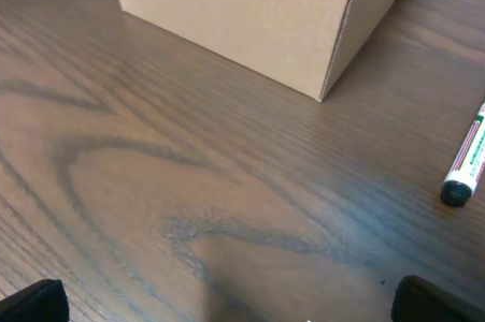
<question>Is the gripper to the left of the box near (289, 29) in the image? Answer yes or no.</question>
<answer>yes</answer>
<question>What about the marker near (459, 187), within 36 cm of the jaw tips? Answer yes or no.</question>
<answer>yes</answer>
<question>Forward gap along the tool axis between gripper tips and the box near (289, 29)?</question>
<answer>15.5 cm along the approach axis.</answer>
